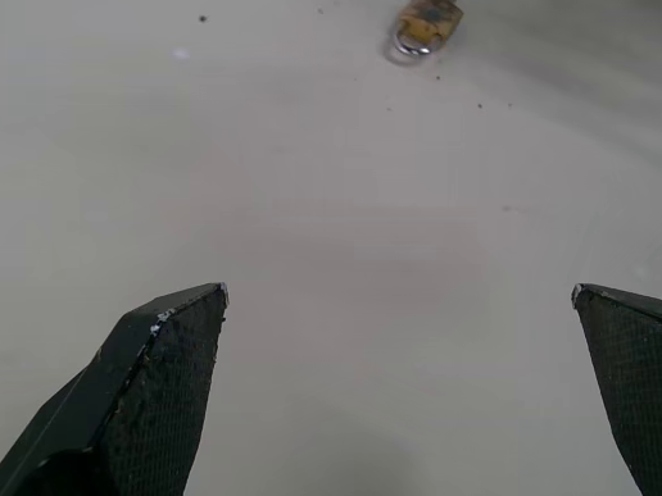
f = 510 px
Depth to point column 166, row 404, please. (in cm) Approximately 7.3 cm.
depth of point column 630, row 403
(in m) Around 0.079 m.
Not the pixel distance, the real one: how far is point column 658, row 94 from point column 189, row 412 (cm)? Roughly 23.5 cm.
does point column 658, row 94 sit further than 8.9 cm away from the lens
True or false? true
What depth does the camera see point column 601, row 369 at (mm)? Somewhere near 91 mm.
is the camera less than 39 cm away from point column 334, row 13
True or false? true
